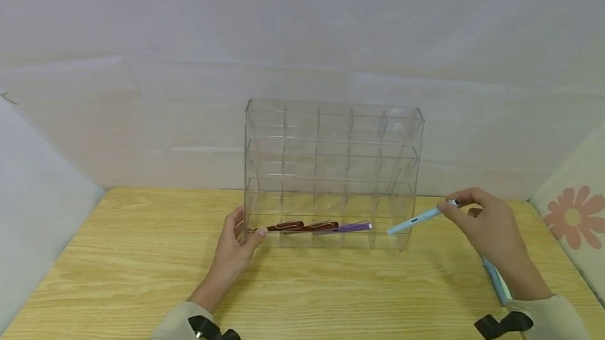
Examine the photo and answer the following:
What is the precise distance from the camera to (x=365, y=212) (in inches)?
26.37

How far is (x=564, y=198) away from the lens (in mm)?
634

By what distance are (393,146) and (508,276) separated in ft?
1.072

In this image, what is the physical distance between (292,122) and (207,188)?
295 millimetres

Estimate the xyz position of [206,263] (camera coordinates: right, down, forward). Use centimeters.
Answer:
(-17.3, 18.7, 58.1)

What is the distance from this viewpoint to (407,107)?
0.543m

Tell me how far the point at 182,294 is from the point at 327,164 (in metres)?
0.373

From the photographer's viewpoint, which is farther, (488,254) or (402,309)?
(402,309)

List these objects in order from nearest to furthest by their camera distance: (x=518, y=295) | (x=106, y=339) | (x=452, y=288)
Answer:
(x=518, y=295) < (x=106, y=339) < (x=452, y=288)

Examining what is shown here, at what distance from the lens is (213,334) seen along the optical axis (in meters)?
0.429

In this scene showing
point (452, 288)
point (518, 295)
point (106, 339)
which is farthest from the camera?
point (452, 288)

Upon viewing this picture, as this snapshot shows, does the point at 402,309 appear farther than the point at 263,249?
No

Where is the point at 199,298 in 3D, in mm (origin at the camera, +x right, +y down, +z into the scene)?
(-144, 201, 453)

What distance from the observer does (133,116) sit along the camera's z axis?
574mm

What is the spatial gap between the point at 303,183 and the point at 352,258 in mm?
201

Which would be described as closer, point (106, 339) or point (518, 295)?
point (518, 295)

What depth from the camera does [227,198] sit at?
715mm

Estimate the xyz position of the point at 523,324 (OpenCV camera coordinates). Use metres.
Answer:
(0.257, 0.199, 0.341)

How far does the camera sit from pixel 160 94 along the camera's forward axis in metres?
0.540

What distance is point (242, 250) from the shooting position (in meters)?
0.513

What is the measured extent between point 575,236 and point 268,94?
2.263 feet

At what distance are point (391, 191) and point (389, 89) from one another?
267mm

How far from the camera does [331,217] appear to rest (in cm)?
66.5
